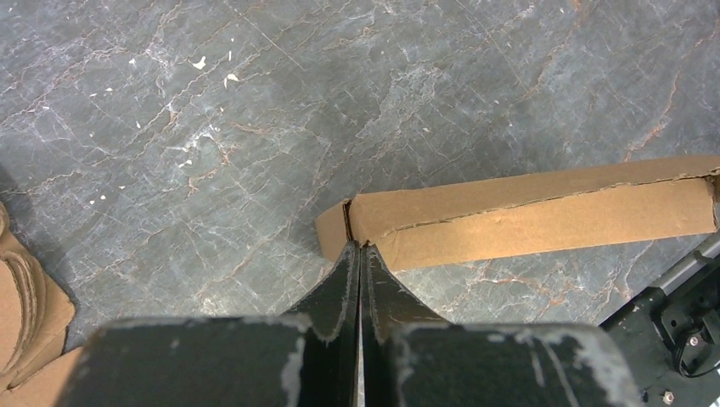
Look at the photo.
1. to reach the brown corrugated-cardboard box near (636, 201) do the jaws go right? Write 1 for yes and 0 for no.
1
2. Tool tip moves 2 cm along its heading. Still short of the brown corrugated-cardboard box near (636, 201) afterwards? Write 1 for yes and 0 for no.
1
